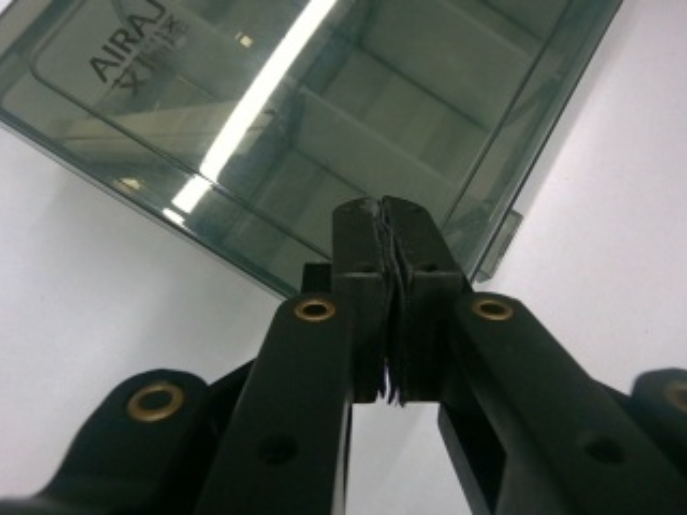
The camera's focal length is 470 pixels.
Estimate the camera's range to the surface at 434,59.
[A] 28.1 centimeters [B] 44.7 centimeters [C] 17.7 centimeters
C
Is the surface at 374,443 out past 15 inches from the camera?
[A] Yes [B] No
B
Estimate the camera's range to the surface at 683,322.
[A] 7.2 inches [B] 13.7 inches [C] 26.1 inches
A
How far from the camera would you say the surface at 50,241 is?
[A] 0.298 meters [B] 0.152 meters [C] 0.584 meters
B
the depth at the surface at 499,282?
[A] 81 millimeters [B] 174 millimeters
B
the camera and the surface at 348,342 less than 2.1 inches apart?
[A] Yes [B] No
B
